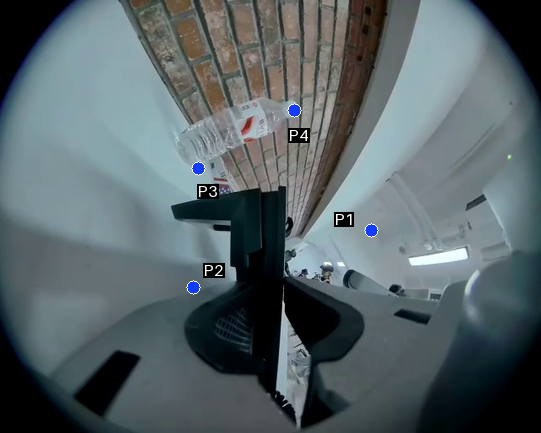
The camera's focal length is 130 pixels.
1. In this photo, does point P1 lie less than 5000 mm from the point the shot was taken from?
Yes
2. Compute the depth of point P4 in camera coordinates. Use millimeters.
202
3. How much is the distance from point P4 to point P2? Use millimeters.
313
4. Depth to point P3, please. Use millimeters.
246
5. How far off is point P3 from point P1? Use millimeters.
3293
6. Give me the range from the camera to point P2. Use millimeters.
105
